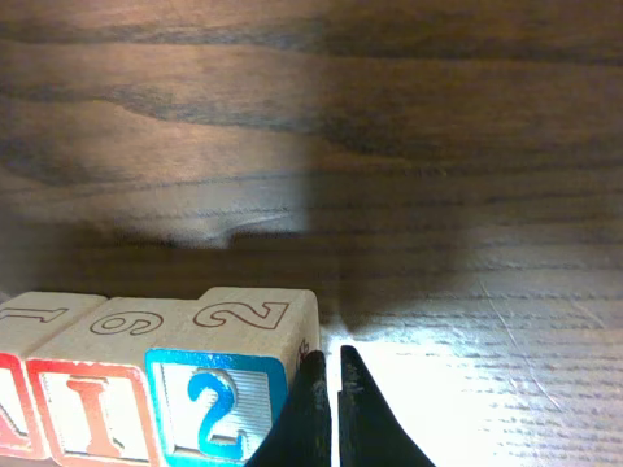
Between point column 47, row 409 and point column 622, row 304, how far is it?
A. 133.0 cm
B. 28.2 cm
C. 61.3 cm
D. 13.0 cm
D
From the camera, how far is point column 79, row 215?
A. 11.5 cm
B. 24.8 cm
A
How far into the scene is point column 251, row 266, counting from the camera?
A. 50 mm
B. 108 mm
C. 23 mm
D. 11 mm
B
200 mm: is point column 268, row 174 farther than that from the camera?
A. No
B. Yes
A
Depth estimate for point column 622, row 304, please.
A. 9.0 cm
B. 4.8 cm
A
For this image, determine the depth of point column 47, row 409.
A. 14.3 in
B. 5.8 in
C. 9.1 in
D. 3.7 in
D
